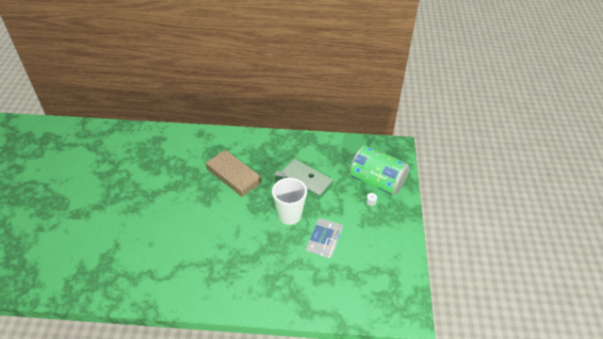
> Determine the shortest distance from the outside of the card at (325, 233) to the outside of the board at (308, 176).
0.049 meters
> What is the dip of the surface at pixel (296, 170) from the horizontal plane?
0°
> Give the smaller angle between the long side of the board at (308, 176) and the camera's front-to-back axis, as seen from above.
54°
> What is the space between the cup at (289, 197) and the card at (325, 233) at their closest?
0.035 meters
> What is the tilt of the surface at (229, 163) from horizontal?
0°
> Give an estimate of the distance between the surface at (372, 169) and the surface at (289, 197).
0.185 meters
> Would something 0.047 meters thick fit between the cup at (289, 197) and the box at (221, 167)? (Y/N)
Y
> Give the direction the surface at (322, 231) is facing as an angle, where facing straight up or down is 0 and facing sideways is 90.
0°
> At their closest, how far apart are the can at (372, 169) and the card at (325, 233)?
0.115 meters
